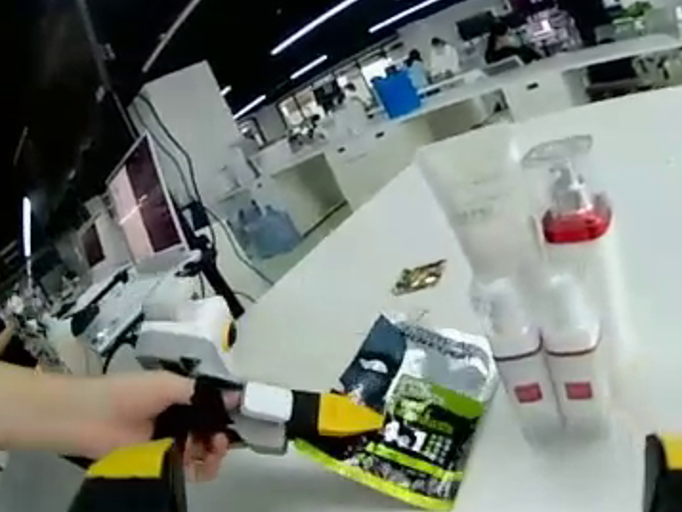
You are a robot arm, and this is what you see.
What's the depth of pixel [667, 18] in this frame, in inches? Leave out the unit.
88.6
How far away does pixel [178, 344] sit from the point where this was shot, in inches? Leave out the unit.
10.0
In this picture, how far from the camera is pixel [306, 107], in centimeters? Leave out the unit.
529.1
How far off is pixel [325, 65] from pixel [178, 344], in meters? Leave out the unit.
5.648
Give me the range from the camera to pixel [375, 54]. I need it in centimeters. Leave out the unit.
492.4
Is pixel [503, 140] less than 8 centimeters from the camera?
Nope
